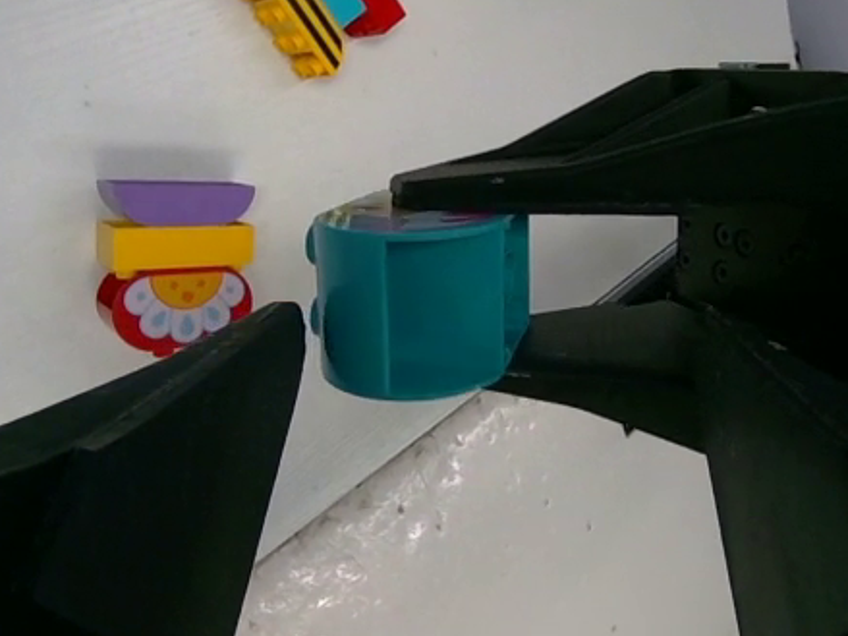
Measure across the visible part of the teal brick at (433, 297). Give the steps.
Real size ≈ 4.5 cm
Endpoints: (315, 297), (530, 297)
Apparent size = 530 − 315 = 215 px
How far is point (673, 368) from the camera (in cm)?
15.4
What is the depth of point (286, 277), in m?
0.413
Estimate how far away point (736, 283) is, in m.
0.182
